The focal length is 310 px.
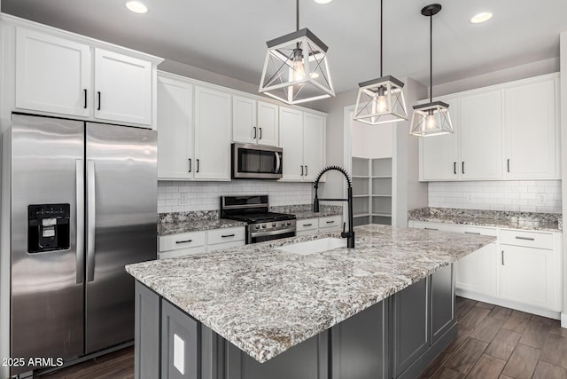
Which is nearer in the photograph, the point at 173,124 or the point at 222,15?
the point at 222,15

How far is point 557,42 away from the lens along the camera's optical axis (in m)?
3.00

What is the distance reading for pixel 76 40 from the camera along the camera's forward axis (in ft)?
7.57

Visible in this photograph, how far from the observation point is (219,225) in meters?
3.20

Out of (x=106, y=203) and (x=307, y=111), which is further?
(x=307, y=111)

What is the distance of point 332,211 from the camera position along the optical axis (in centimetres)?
467

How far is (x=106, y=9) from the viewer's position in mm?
2430

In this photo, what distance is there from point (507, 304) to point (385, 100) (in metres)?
2.94

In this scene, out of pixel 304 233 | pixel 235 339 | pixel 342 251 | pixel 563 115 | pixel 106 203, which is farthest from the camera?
pixel 304 233

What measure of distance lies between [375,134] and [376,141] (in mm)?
141

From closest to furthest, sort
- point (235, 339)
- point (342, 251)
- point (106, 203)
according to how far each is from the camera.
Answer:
point (235, 339), point (342, 251), point (106, 203)

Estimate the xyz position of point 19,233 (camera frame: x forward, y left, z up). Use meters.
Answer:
(2.01, 1.70, -0.29)

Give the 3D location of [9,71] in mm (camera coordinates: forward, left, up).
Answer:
(2051, 1805, 775)

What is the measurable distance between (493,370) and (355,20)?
287 cm

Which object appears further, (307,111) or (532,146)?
(307,111)

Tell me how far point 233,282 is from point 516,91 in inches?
148

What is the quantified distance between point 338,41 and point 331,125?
6.14ft

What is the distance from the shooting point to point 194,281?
1.29 metres

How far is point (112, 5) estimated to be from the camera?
93.8 inches

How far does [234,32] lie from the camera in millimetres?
2842

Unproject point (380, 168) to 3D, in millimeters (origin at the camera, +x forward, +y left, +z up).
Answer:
(5871, -1828, 401)

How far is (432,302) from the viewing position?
87.5 inches

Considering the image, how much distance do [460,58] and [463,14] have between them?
3.25 ft
